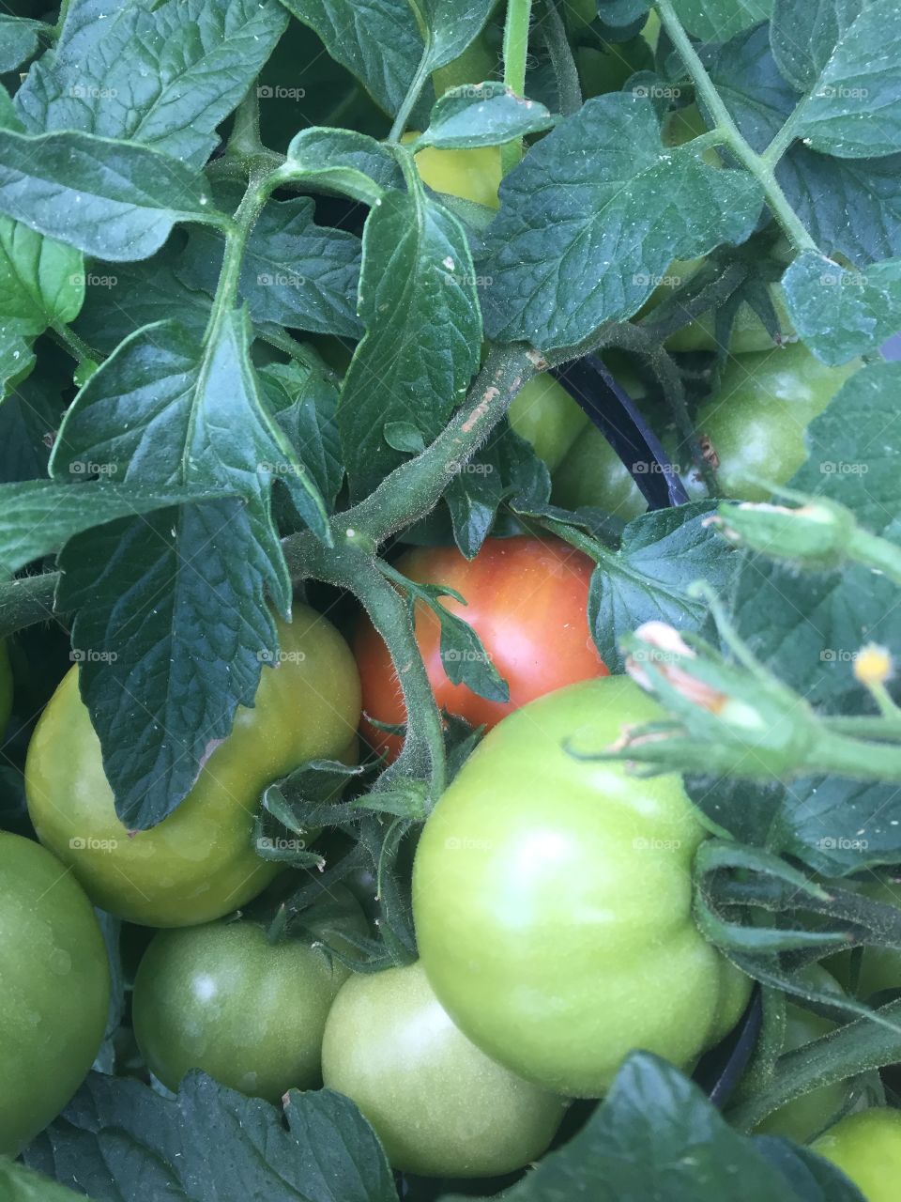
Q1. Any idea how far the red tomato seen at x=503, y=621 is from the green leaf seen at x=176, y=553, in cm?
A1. 8.4

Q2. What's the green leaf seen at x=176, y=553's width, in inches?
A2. 1.9

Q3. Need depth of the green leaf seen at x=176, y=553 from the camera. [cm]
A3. 31.2

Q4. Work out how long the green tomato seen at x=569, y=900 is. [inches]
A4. 2.7

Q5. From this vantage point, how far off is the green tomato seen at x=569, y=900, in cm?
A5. 28.6

